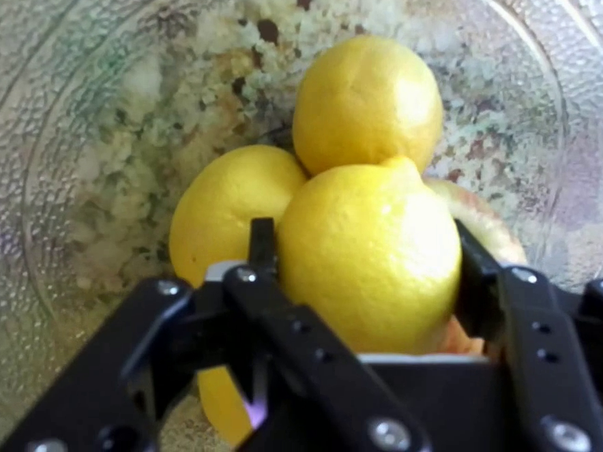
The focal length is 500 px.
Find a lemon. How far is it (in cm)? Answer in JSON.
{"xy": [368, 108], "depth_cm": 16.8}
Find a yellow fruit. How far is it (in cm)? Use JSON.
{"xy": [221, 404], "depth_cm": 19.0}
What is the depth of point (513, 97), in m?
0.256
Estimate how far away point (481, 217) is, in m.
0.196
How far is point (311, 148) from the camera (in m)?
0.181
